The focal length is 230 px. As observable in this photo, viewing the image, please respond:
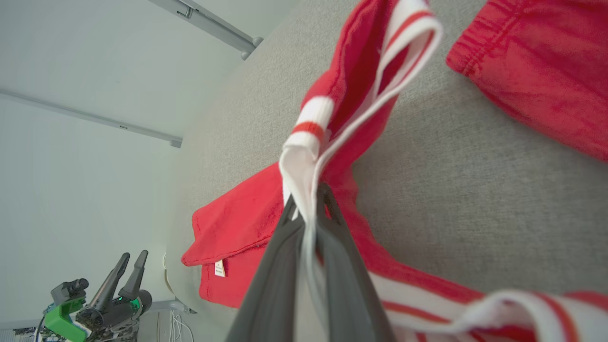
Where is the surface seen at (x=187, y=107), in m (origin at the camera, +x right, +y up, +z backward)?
(-0.493, 0.264, -0.992)

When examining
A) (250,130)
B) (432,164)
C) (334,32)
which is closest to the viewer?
(432,164)

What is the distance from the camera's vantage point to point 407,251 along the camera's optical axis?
13.7 cm

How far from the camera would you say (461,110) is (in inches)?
4.99

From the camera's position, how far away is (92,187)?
98.5cm

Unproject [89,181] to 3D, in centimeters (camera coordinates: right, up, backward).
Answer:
(-92.0, -5.6, -97.3)

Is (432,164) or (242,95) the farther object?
(242,95)

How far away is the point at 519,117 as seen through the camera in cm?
10.3

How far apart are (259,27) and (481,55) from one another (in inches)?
27.31

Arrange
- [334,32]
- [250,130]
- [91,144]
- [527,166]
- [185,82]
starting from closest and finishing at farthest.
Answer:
1. [527,166]
2. [334,32]
3. [250,130]
4. [185,82]
5. [91,144]

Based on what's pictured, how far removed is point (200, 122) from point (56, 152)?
890 mm

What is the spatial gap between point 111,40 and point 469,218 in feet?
3.04

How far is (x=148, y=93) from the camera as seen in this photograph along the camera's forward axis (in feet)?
2.92

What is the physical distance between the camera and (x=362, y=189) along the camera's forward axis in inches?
6.58

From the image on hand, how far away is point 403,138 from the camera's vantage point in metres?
0.15

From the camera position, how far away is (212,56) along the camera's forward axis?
0.74 m

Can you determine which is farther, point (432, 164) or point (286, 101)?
point (286, 101)

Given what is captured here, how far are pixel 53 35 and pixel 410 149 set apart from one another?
0.97 m

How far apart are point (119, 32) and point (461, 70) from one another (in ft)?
2.79

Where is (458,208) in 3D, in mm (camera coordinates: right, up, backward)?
(82, -21, -121)

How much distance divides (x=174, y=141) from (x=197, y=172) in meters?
0.94

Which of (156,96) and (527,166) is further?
(156,96)

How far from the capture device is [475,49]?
0.358 ft
